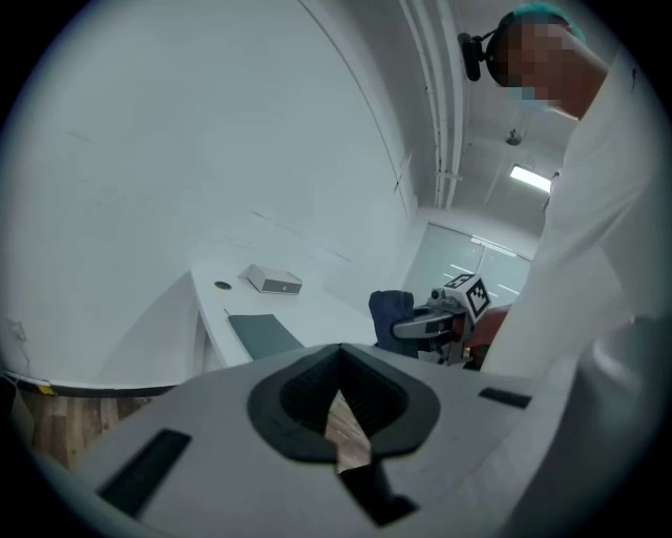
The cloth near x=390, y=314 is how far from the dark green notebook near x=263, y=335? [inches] 12.7 inches
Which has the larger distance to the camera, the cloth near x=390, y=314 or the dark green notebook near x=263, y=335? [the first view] The dark green notebook
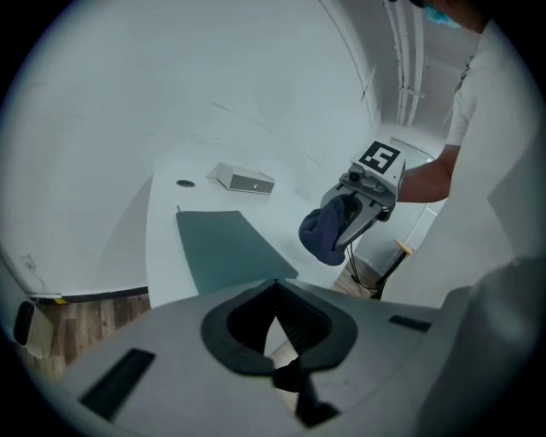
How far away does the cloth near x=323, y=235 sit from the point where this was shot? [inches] 5.9 inches
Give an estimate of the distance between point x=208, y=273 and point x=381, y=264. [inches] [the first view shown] 81.0 inches
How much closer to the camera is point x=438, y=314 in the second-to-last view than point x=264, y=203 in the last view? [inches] 11.3 inches
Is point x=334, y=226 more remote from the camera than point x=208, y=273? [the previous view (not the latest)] Yes
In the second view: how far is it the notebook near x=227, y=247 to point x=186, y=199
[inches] 8.4 inches
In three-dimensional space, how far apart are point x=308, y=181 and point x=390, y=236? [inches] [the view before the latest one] 64.6 inches
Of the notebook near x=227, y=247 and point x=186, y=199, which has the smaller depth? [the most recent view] The notebook near x=227, y=247
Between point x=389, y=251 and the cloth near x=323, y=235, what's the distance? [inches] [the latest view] 127.8 inches
